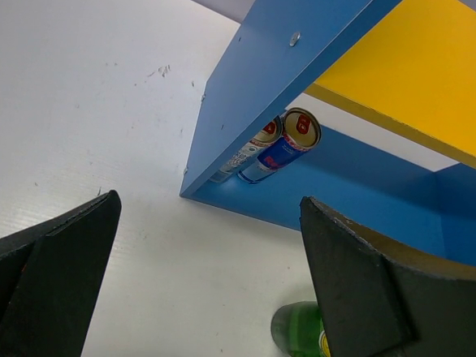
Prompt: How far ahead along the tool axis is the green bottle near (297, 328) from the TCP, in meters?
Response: 0.006 meters

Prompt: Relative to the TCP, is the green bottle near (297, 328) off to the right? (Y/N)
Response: Y

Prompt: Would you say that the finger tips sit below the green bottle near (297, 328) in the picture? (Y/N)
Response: N

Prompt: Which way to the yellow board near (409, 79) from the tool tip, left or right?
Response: right

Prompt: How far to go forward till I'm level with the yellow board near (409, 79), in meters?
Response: 0.125 meters

